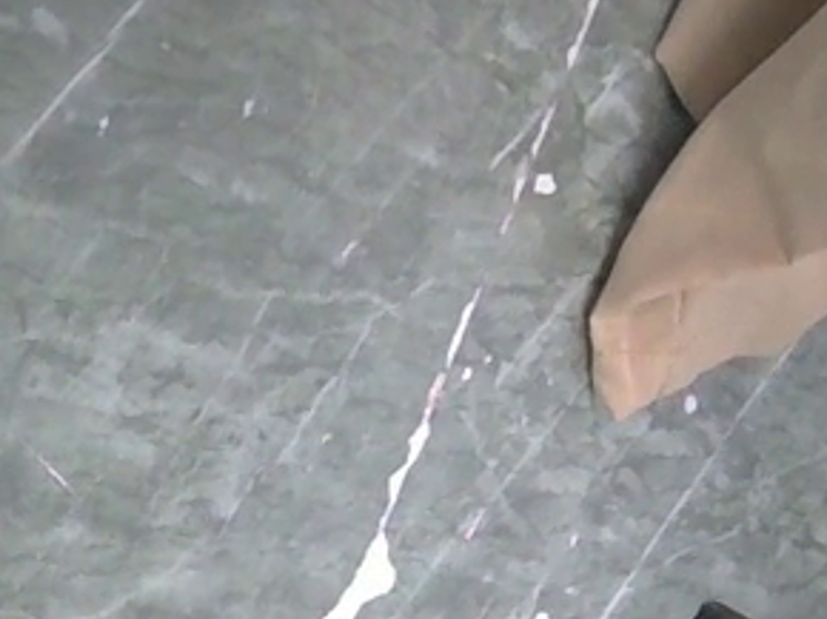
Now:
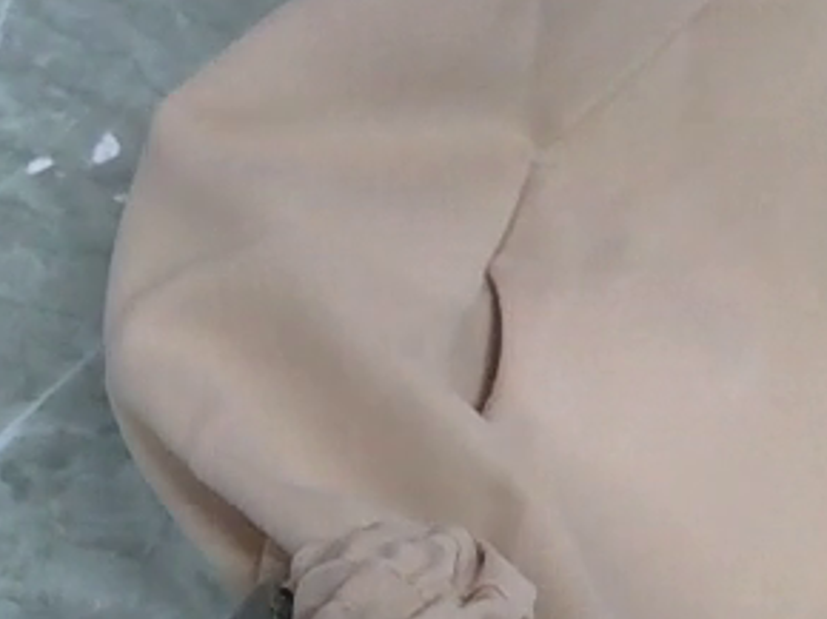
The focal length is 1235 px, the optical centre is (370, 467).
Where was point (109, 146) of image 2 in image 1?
out of view
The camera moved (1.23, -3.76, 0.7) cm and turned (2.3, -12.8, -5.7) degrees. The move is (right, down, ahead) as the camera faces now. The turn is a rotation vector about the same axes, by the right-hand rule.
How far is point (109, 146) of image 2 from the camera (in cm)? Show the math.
Same point in image 1: out of view, so can't triangulate
Depth by eye: about 23.8 cm
